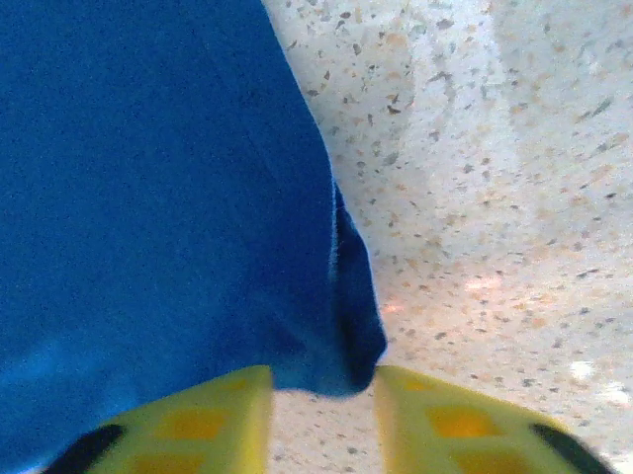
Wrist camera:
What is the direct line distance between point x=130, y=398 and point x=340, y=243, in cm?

The Euclidean distance from point x=130, y=398 to point x=340, y=243 measures 9.6 cm.

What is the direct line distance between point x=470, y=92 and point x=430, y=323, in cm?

The Euclidean distance from point x=470, y=92 to point x=430, y=323 measures 6.8 cm.

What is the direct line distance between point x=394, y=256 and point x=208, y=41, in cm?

The Euclidean distance from point x=394, y=256 to point x=208, y=41 measures 7.6 cm.

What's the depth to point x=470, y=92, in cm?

Along the camera's viewing axis, point x=470, y=92 is 9.7 cm out.

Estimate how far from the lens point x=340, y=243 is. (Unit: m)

The distance between the lens and point x=340, y=243 is 0.110 m.

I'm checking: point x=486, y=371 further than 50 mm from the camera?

yes

